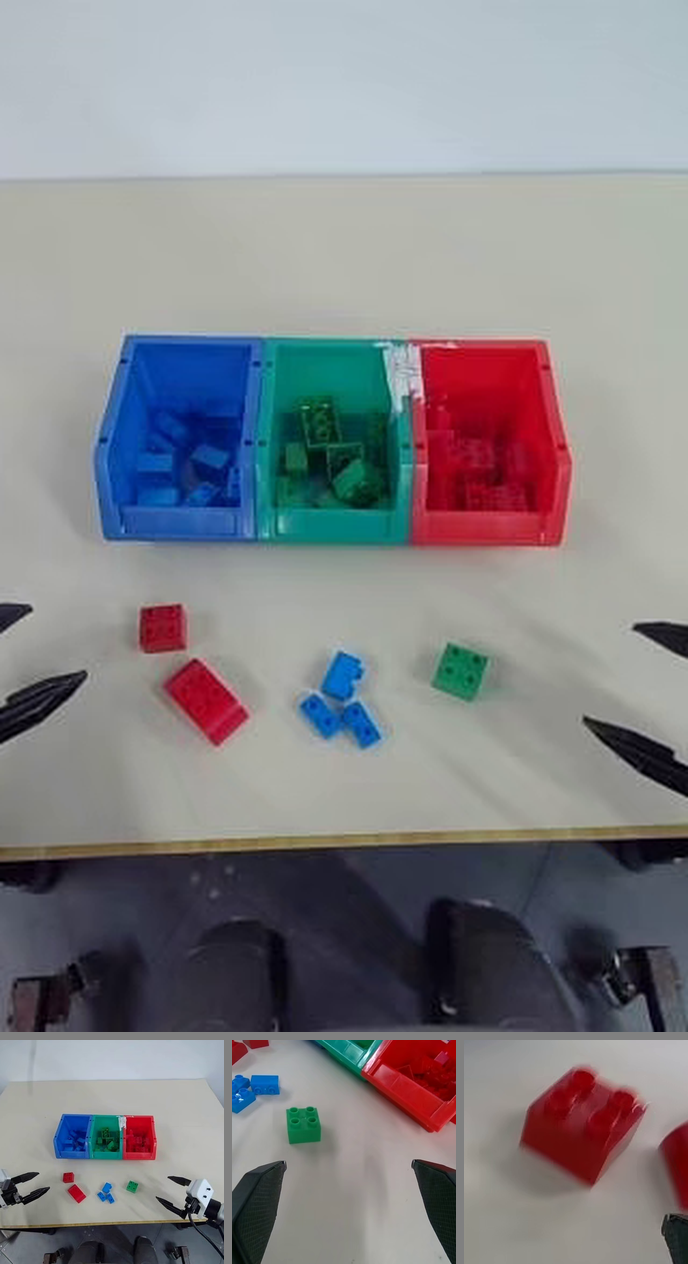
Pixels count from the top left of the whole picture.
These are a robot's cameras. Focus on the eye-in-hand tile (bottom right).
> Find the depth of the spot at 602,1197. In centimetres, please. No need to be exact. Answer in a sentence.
From where the picture was taken, the spot at 602,1197 is about 16 centimetres away.
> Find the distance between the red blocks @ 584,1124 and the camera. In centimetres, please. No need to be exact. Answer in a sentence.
Looking through the camera, the red blocks @ 584,1124 is about 16 centimetres away.
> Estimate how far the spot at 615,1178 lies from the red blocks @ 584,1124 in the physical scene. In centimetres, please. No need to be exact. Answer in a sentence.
From the red blocks @ 584,1124 to the spot at 615,1178 it is 2 centimetres.
